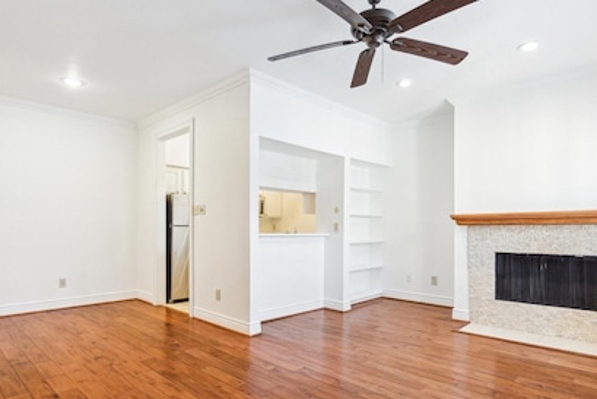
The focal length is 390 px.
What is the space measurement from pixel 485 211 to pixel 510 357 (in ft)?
5.53

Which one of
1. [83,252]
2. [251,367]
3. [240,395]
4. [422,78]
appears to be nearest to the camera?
[240,395]

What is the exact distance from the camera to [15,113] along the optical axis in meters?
4.90

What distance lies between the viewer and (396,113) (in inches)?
214

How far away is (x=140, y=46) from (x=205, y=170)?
4.77 ft

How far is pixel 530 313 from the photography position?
387 centimetres

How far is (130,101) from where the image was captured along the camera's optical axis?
4963mm

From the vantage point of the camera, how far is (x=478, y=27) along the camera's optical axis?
10.3 ft

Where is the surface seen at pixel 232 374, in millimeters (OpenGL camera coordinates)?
(-486, -1301, -2787)

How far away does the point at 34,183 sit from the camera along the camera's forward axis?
4.96 m

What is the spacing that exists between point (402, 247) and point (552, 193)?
2197mm

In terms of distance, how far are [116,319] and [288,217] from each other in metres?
3.00

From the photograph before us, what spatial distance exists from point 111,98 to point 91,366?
3183 millimetres

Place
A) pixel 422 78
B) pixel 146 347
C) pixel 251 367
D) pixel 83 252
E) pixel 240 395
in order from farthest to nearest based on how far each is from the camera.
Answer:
pixel 83 252 → pixel 422 78 → pixel 146 347 → pixel 251 367 → pixel 240 395

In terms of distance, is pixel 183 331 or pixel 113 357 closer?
pixel 113 357

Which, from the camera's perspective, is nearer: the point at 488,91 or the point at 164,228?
the point at 488,91

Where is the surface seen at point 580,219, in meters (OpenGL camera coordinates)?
(2.62, -0.20, -3.63)

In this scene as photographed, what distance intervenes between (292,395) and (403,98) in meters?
3.65

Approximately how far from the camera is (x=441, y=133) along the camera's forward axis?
5508mm

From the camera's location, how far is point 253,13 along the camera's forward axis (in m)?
2.97

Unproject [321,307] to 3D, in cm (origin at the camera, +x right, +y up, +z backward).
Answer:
(31, -146, -512)

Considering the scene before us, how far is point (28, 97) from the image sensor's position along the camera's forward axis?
4.81 meters

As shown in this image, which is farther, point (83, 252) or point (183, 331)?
point (83, 252)
